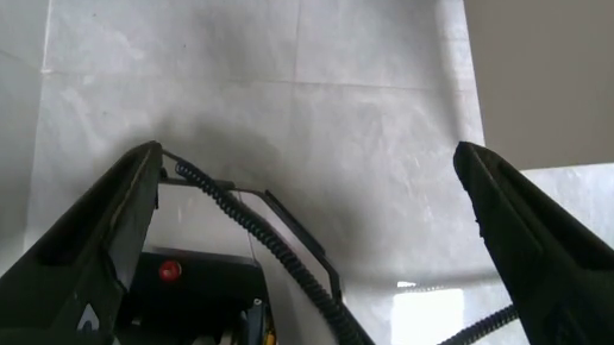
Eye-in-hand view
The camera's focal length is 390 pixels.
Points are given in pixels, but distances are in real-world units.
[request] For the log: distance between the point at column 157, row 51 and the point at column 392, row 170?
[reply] 549 millimeters
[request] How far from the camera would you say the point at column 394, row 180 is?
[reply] 764 millimeters
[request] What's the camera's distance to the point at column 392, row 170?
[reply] 764 millimeters
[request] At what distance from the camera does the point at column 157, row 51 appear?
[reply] 815 millimeters
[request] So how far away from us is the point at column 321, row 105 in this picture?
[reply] 779 millimeters
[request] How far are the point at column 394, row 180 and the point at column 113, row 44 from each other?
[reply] 664 millimeters
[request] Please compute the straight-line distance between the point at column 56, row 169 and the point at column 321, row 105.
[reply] 594 millimeters
